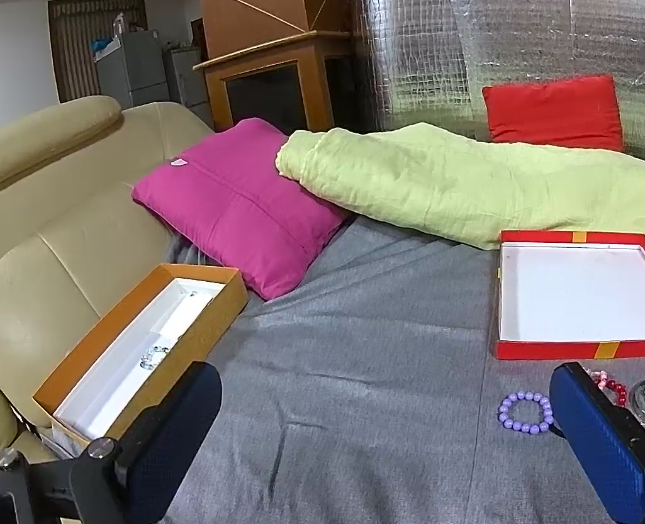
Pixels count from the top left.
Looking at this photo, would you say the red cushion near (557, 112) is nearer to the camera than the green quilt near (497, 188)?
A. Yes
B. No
B.
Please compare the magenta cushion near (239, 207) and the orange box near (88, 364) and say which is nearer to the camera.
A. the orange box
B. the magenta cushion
A.
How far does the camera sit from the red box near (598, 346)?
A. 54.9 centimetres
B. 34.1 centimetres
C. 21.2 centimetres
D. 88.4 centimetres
B.
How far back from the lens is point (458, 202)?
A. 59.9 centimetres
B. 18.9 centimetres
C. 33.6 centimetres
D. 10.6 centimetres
A.
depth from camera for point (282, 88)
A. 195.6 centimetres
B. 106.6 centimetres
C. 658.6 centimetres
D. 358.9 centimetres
B.
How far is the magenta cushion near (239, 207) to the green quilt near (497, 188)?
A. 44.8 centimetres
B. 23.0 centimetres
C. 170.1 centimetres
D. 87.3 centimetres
A.
